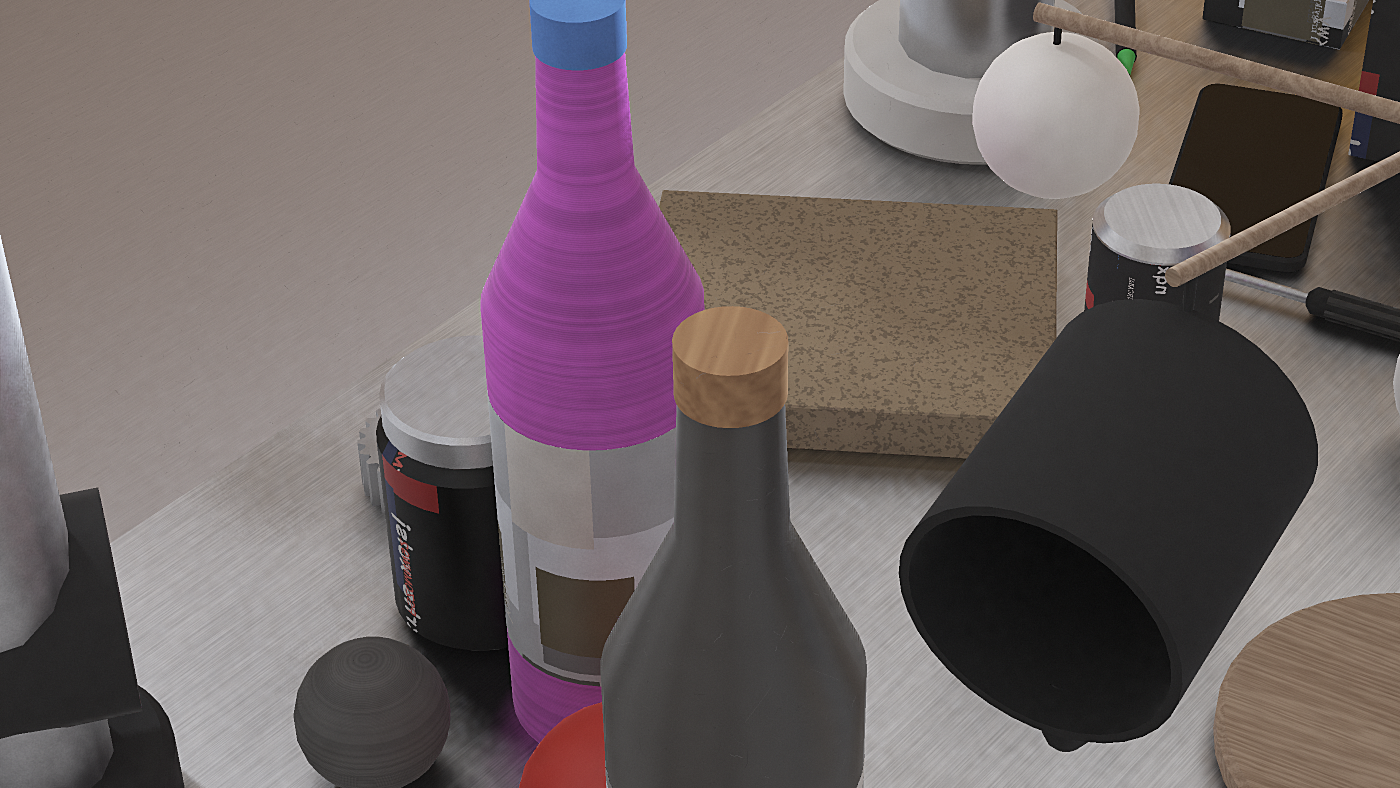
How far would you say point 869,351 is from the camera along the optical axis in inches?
44.56

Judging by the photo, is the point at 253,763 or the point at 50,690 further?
the point at 253,763

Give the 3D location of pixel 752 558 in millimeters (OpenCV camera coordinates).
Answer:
(14, 44, 702)

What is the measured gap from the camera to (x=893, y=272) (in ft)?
3.865

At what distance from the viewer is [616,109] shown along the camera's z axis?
83.2 centimetres

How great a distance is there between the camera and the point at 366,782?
36.91 inches

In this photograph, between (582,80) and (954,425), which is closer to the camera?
(582,80)

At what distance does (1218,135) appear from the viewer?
4.239 feet

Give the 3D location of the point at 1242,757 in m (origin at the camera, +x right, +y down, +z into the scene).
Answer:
(0.197, 0.132, 0.951)

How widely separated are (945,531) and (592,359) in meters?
0.194

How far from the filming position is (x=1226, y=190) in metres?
1.253

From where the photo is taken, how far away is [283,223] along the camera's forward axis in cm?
236.5

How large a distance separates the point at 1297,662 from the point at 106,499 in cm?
127.8

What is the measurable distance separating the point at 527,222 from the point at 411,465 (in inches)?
5.82

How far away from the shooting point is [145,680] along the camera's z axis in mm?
1012

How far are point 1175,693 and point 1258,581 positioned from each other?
404 mm

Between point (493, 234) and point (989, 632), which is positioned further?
point (493, 234)

